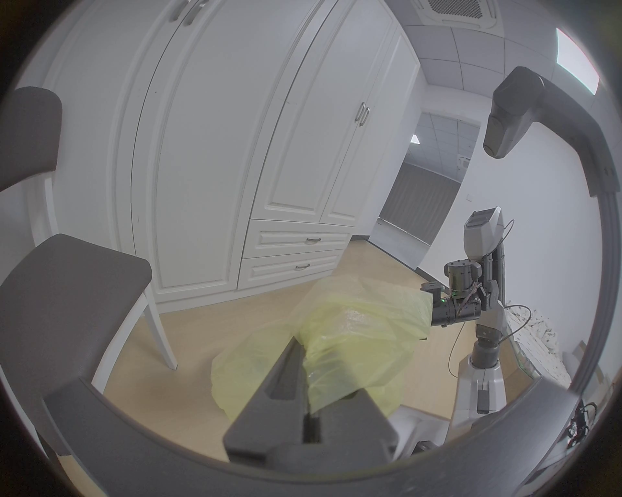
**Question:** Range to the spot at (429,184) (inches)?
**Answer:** Around 196.3 in

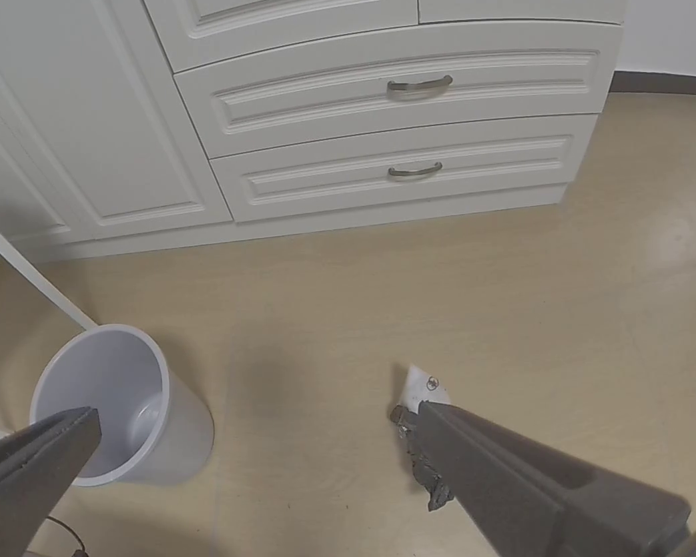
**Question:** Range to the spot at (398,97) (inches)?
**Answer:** Around 21.5 in

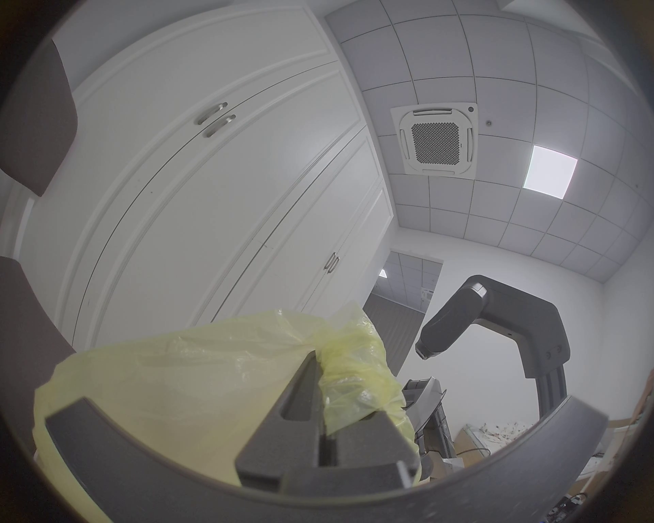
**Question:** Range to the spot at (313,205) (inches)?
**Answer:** Around 29.2 in

